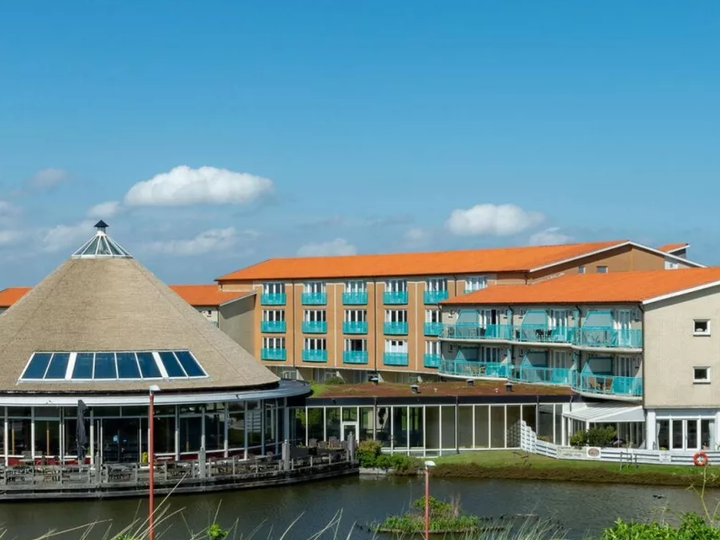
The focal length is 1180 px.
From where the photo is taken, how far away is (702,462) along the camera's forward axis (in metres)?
34.2

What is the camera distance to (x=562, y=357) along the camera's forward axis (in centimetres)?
4489

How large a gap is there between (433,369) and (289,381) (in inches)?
795

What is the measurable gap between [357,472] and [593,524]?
10.9 meters

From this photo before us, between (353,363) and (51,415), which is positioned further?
(353,363)

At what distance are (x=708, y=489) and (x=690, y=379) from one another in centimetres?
763

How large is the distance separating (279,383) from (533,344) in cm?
1294

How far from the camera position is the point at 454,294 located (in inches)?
2345

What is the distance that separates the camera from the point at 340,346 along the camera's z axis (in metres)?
65.6

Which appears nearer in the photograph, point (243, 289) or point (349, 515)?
point (349, 515)

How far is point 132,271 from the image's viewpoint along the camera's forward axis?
39.6 meters

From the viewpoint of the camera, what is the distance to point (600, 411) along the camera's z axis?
3940cm

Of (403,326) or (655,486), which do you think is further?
(403,326)

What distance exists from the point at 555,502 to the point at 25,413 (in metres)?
15.3

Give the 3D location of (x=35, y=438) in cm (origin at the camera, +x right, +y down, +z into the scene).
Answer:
(-945, 491, 3370)

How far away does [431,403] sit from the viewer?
4009cm

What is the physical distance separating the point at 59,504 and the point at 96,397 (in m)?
3.75

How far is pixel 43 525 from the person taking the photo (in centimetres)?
2706

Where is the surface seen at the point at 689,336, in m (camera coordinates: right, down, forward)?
(10.87, 2.23, 39.53)

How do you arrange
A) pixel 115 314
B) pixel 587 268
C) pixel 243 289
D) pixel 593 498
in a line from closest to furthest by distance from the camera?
pixel 593 498
pixel 115 314
pixel 587 268
pixel 243 289

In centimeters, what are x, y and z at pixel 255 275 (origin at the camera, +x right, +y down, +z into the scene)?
(-638, 38, 7193)

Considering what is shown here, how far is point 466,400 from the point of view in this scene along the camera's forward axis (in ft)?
133

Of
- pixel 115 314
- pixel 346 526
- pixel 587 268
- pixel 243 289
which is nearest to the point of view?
pixel 346 526
